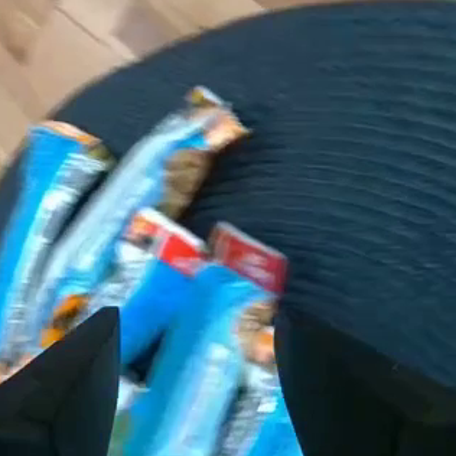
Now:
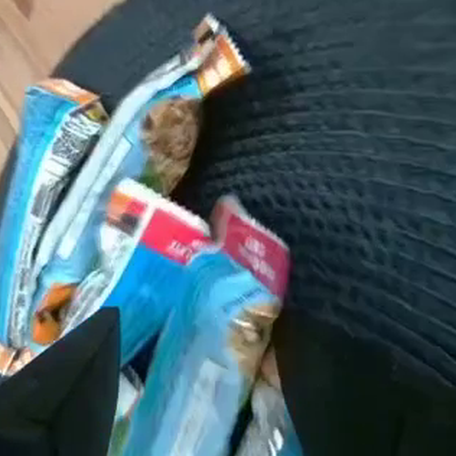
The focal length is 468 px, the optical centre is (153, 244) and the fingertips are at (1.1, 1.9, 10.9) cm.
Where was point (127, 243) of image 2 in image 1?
[144, 257]
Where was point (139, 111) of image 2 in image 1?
[158, 155]
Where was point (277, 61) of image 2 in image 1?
[259, 126]
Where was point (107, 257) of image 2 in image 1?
[123, 269]
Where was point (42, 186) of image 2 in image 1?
[46, 211]
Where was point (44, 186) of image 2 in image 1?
[48, 211]
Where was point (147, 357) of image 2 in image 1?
[150, 356]
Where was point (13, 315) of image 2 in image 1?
[5, 327]
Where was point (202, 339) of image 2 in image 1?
[208, 335]
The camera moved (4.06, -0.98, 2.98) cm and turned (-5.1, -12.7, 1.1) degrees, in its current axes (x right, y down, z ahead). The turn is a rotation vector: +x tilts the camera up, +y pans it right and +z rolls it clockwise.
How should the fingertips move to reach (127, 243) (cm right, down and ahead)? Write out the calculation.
Match in image 1: (144, 257)
Lens distortion: small
Corrected for the turn = (144, 257) rotated by (5.1, 12.7, -1.1) degrees = (249, 214)
Parallax in x = 249 - 127 = 122 px
Pixels from centre = 249 - 153 = 96 px
Depth = (focal length * move right - pixels from centre * move ahead) / parallax = (468 * 4.06 - 96 * 2.98) / 122 = (1900.08 - 286.08) / 122 = 1614 / 122 = 13.2 cm
Right of the camera = (x - centre x) * depth / focal length = (127 - 153) * 13.2 / 468 = -0.7 cm
Down from the camera = (y - centre y) * depth / focal length = (243 - 244) * 13.2 / 468 = 0.0 cm
From the fingertips = (right, down, depth) - fingertips = (-0.7, 0.0, 13.2) - (1.1, 1.9, 10.9) = (-1.8, -1.9, 2.3) cm
Is that point where the fingertips would close? no
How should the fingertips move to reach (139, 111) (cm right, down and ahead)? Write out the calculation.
Match in image 1: (158, 155)
Lens distortion: small
Corrected for the turn = (158, 155) rotated by (5.1, 12.7, -1.1) degrees = (263, 107)
Parallax in x = 263 - 139 = 124 px
Pixels from centre = 263 - 153 = 110 px
Depth = (focal length * move right - pixels from centre * move ahead) / parallax = (468 * 4.06 - 110 * 2.98) / 124 = (1900.08 - 327.8) / 124 = 1572.28 / 124 = 12.7 cm
Right of the camera = (x - centre x) * depth / focal length = (139 - 153) * 12.7 / 468 = -0.4 cm
Down from the camera = (y - centre y) * depth / focal length = (111 - 244) * 12.7 / 468 = -3.6 cm
From the fingertips = (right, down, depth) - fingertips = (-0.4, -3.6, 12.7) - (1.1, 1.9, 10.9) = (-1.5, -5.5, 1.8) cm
Is that point where the fingertips would close? no
